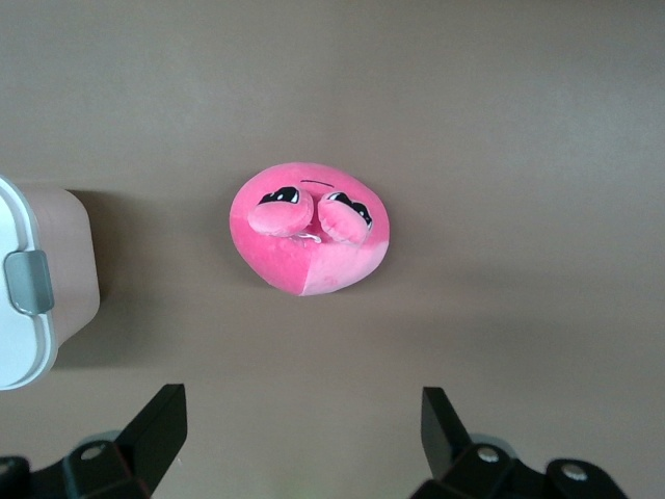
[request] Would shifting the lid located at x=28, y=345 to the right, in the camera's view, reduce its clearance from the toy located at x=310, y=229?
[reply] yes
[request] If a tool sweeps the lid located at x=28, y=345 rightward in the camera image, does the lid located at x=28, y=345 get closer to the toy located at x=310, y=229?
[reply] yes
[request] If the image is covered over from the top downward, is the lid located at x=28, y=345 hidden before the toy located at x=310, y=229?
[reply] no
